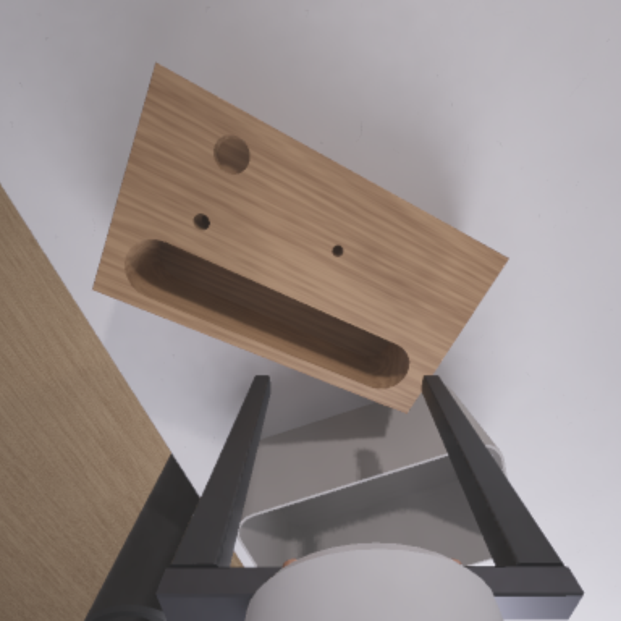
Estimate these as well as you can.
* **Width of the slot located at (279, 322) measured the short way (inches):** 1.2
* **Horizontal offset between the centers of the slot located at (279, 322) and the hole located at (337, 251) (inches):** 1.8
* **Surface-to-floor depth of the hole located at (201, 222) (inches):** 0.5
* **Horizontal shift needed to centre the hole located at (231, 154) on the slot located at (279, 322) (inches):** 3.1
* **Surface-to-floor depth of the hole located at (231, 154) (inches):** 0.3
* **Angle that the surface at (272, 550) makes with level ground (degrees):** 90
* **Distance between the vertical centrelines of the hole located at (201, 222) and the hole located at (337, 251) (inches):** 2.5
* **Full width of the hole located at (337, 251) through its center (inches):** 0.2
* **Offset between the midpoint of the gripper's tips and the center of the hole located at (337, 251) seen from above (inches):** 2.3
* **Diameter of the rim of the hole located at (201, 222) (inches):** 0.3
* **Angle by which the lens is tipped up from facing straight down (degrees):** 19
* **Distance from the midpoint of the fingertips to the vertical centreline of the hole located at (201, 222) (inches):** 3.9
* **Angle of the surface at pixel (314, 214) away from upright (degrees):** 90
